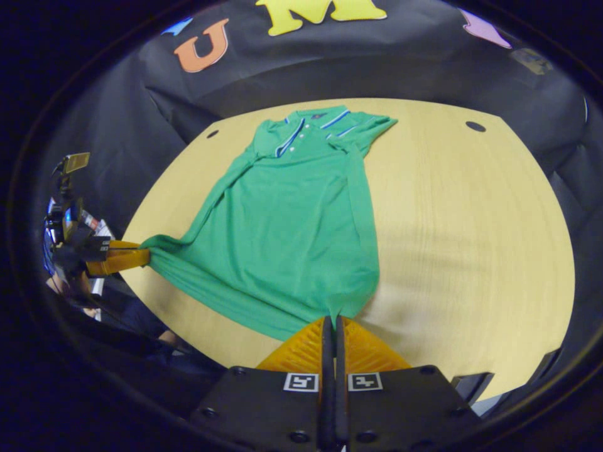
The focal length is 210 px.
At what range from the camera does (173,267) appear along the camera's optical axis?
0.919 feet

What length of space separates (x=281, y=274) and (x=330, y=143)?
278mm

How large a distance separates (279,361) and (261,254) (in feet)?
0.63

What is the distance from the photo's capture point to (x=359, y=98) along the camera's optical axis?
1.582ft

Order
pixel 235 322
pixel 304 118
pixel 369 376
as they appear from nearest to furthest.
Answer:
1. pixel 369 376
2. pixel 235 322
3. pixel 304 118

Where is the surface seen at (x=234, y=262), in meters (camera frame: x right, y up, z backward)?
(-0.095, -0.057, -0.268)

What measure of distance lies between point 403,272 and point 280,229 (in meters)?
0.17

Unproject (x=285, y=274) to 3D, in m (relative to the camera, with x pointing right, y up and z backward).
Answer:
(-0.021, -0.066, -0.237)

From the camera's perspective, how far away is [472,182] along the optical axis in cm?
21.9

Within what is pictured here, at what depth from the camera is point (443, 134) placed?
29.7cm

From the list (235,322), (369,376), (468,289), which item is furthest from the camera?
(235,322)

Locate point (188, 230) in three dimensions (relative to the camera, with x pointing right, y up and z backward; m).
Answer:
(-0.217, -0.007, -0.340)

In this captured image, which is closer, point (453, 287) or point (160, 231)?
point (453, 287)

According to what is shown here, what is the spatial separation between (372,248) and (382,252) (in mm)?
13

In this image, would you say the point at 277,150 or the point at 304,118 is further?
the point at 304,118

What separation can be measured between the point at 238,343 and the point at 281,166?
0.33 metres

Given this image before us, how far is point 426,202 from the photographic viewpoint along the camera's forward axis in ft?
0.76

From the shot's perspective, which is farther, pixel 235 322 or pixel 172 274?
pixel 172 274

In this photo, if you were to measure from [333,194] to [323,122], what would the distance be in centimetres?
27.2

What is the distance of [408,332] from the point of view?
0.16m

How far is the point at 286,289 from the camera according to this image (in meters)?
0.23

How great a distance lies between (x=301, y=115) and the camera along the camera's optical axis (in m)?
0.48

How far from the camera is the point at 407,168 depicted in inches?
10.77
